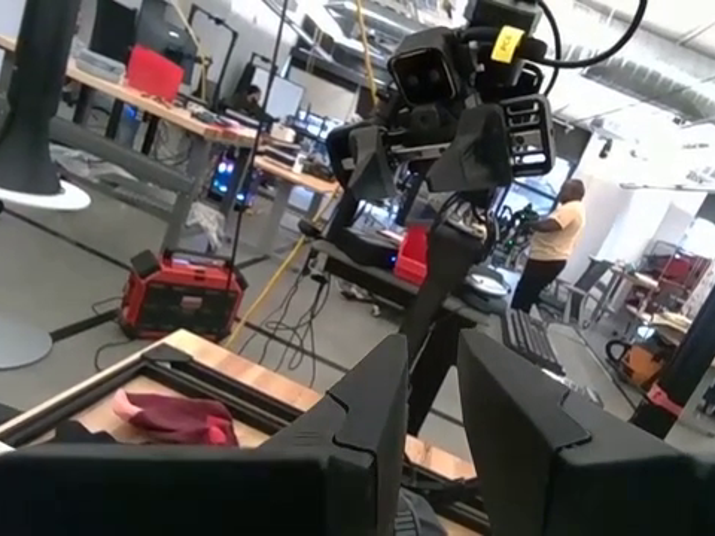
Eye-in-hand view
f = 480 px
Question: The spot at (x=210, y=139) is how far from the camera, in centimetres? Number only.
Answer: 255.5

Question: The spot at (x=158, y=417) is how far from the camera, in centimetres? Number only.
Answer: 64.8

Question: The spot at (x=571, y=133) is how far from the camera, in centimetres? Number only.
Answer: 495.3

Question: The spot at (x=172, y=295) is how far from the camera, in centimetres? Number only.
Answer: 224.5

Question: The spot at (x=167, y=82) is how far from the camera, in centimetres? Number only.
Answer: 279.3

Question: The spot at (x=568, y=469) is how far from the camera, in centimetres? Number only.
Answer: 5.4

